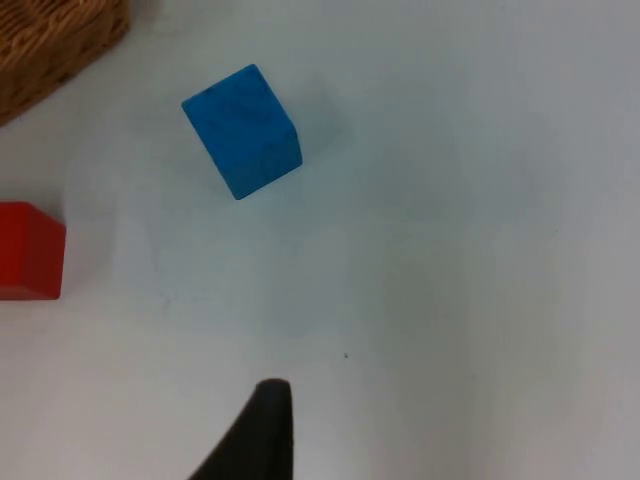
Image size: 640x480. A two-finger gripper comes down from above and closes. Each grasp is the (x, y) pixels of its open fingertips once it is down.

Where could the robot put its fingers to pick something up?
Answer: [[195, 169], [296, 112]]

